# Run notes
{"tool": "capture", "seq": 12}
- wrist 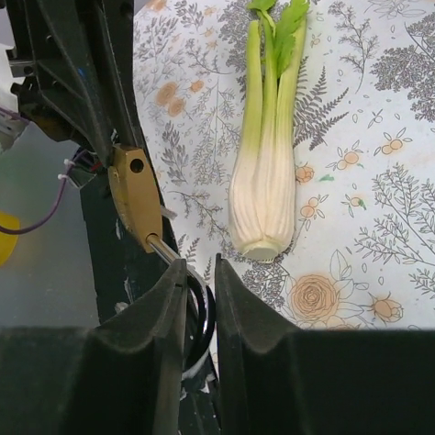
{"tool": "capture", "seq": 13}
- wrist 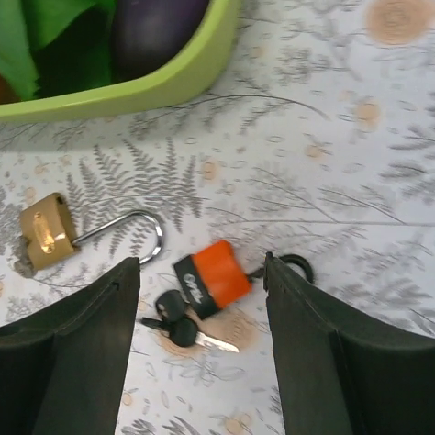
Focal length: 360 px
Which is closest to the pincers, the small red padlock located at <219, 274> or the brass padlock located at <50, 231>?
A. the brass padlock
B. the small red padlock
B.
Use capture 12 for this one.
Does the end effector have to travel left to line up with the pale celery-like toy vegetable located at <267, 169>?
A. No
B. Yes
A.
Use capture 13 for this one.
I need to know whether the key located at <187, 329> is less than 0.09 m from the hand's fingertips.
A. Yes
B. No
B.
